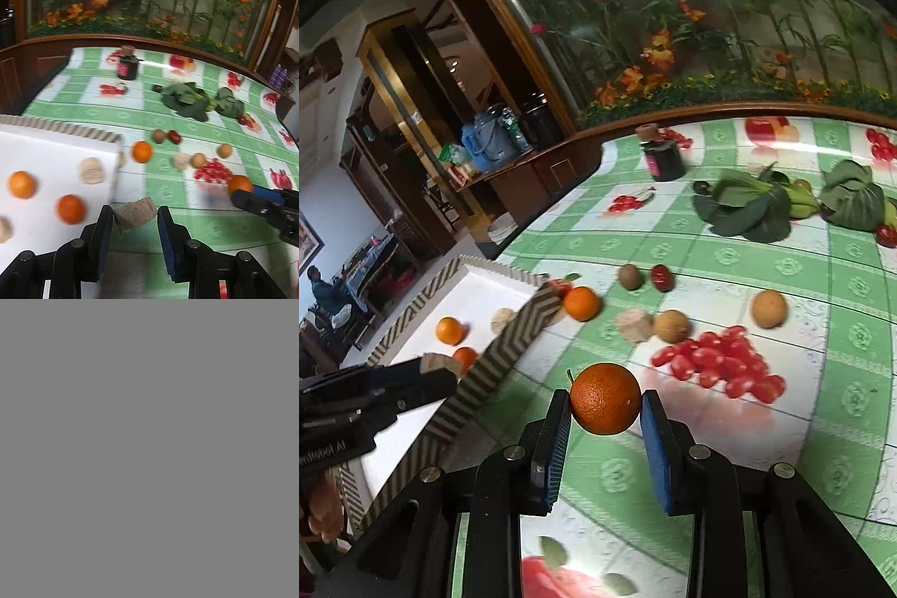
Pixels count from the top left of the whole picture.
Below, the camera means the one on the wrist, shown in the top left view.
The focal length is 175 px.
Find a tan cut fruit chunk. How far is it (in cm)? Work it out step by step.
Location: (134, 216)
Edge pixels: (115, 221), (155, 205)
Size in the image = √((155 − 115)² + (221 − 205)²) = 43 px
Actual size ≈ 3.0 cm
Depth = focal length × actual size / size in the image = 175 × 3.0 / 43 = 12.2 cm
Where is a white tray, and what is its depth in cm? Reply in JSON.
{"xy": [45, 146], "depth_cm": 23.7}
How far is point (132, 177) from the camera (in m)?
0.24
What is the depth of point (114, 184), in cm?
22.7
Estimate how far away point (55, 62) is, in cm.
98.6
